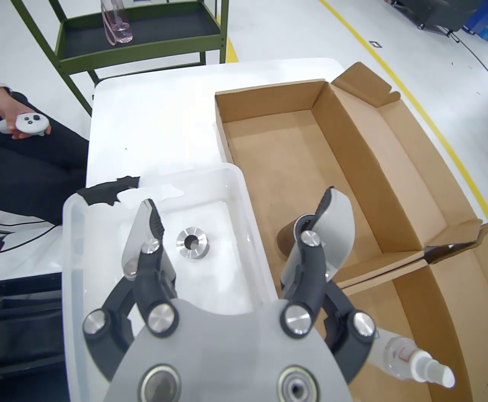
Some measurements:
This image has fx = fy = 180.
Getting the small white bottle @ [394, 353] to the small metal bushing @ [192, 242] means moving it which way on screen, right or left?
left

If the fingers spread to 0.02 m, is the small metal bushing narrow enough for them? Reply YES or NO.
NO

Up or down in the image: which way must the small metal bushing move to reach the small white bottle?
down

